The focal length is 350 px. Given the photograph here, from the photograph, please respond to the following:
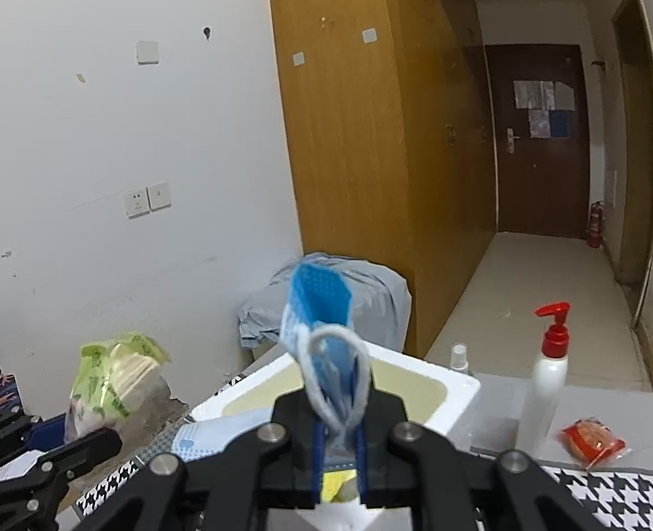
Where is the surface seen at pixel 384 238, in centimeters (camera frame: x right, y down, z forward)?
(24.8, -11.6, 149.6)

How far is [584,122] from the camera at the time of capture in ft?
8.390

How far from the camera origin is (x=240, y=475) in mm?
62

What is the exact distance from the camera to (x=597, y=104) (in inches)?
94.43

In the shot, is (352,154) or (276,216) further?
(276,216)

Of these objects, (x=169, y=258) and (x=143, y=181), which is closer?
(x=143, y=181)

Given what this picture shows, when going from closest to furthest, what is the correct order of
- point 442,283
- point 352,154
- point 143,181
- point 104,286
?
point 104,286 < point 143,181 < point 352,154 < point 442,283

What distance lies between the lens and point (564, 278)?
228.0cm

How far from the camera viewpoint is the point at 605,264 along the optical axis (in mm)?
2362

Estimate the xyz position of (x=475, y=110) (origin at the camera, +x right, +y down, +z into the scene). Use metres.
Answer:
(1.189, -1.261, 2.441)

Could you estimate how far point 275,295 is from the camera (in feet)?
4.744

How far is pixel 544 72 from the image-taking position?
2.614 meters

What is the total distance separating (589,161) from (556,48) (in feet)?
3.945

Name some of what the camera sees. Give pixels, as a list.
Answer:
- blue face mask (316, 307)

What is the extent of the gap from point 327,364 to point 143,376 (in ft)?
0.446

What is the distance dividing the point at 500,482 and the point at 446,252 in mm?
1921

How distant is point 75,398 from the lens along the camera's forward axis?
0.152m

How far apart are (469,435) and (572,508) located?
0.819ft
